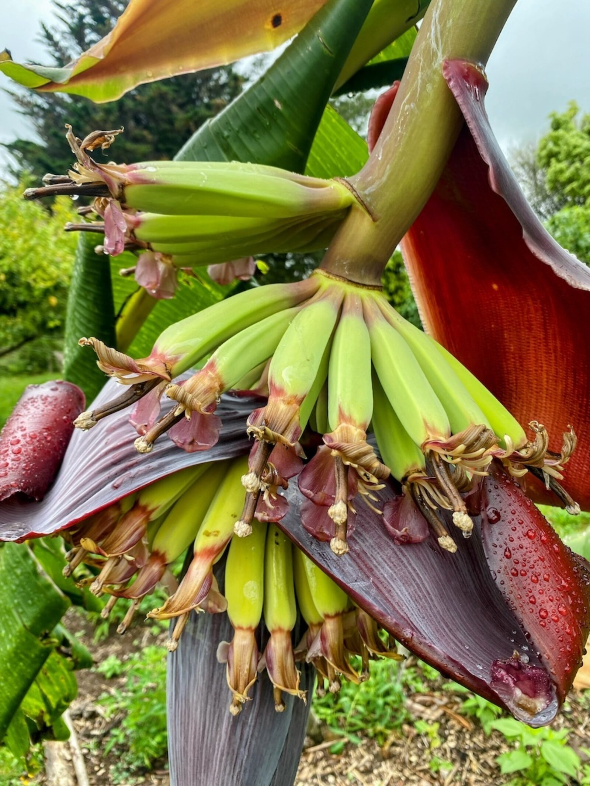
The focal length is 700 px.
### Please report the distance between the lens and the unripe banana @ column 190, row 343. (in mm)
338 mm.

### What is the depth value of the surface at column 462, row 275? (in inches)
The depth is 17.3 in.

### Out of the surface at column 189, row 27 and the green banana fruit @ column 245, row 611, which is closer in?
Closer: the green banana fruit @ column 245, row 611

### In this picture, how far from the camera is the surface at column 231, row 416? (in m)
Maybe 0.357 m.

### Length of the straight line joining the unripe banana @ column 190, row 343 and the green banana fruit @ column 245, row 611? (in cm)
14.3 cm or so.

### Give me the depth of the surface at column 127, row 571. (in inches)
It's about 15.1 in away.

